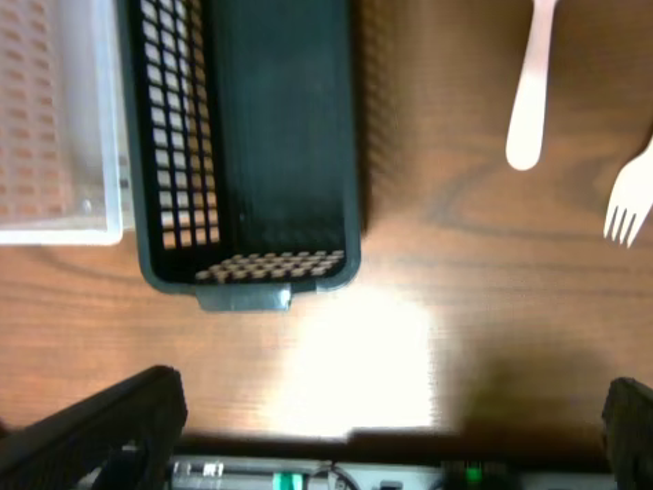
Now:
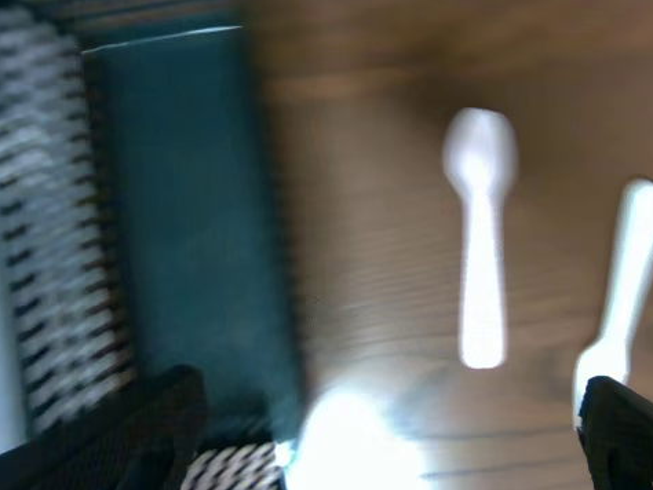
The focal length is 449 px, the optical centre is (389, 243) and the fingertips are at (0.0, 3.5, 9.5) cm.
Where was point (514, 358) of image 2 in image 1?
[555, 163]
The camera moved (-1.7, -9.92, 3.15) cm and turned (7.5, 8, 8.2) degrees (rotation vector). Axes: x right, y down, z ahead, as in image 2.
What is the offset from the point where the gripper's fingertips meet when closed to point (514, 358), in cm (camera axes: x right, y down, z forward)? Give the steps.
In image 1: (555, 163)
Lens distortion: small
Corrected for the turn = (555, 163) rotated by (-7.5, -8, -8.2) degrees = (477, 207)
Shift in y = 207 − 358 = -151 px
Pixels from centre = 207 − 243 = -36 px
Depth = (focal length × move down − pixels from centre × move ahead) / shift = (449 × (-9.92) − (-36) × 3.15) / (-151) = (-4454.08 − (-113.4)) / (-151) = -4340.68 / (-151) = 28.7 cm
Right of the camera = (x − centre x) × depth / focal length = (514 − 389) × 28.7 / 449 = 8.0 cm
Down from the camera = (y − centre y) × depth / focal length = (358 − 243) × 28.7 / 449 = 7.4 cm
From the fingertips = (right, down, depth) − fingertips = (8.0, 7.4, 28.7) − (0.0, 3.5, 9.5) = (8.0, 3.9, 19.2) cm
Between the fingers? no
